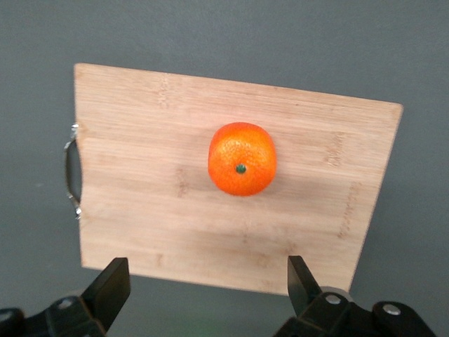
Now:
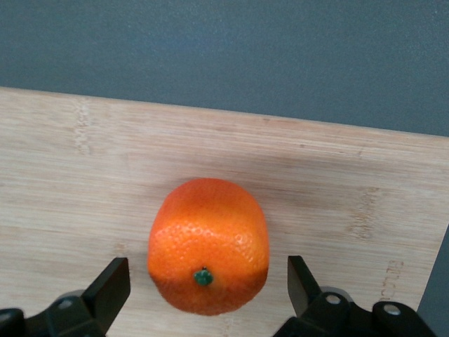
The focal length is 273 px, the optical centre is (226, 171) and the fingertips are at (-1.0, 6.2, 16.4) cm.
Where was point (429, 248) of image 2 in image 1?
[376, 173]
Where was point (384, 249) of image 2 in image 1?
[348, 174]
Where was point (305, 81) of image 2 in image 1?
[300, 66]
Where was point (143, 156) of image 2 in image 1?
[199, 110]
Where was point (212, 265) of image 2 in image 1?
[246, 162]
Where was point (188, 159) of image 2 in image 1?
[227, 112]
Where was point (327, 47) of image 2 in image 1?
[313, 45]
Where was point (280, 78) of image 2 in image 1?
[285, 64]
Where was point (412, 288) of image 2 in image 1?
[367, 201]
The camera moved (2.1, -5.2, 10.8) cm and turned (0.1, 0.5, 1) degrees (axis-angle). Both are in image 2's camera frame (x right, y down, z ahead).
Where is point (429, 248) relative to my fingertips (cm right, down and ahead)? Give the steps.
Same point in image 1: (376, 173)
Lens distortion: small
Corrected for the turn = (376, 173) rotated by (-0.1, -0.5, -1) degrees = (373, 171)
Parallax in y = 171 - 248 = -77 px
Pixels from centre = 171 - 171 = 0 px
Depth = (focal length × move down - pixels from centre × move ahead) / parallax = (273 × (-5.2) - 0 × 10.8) / (-77) = (-1419.6 - 0) / (-77) = -1419.6 / (-77) = 18.4 cm
Right of the camera ≈ 13.8 cm
Down from the camera ≈ 5.3 cm
From the fingertips = (right, down, depth) - fingertips = (13.8, 5.3, 18.4) - (-1.0, 6.2, 16.4) = (14.8, -0.9, 2.0) cm
Between the fingers? no
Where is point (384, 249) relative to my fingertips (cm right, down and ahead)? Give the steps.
Same point in image 1: (348, 174)
Lens distortion: small
Corrected for the turn = (348, 174) rotated by (-0.1, -0.5, -1) degrees = (345, 172)
Parallax in y = 172 - 249 = -77 px
Pixels from centre = 172 - 171 = 1 px
Depth = (focal length × move down - pixels from centre × move ahead) / parallax = (273 × (-5.2) - 1 × 10.8) / (-77) = (-1419.6 - 10.8) / (-77) = -1430.4 / (-77) = 18.6 cm
Right of the camera ≈ 10.9 cm
Down from the camera ≈ 5.4 cm
From the fingertips = (right, down, depth) - fingertips = (10.9, 5.4, 18.6) - (-1.0, 6.2, 16.4) = (11.9, -0.8, 2.2) cm
Between the fingers? no
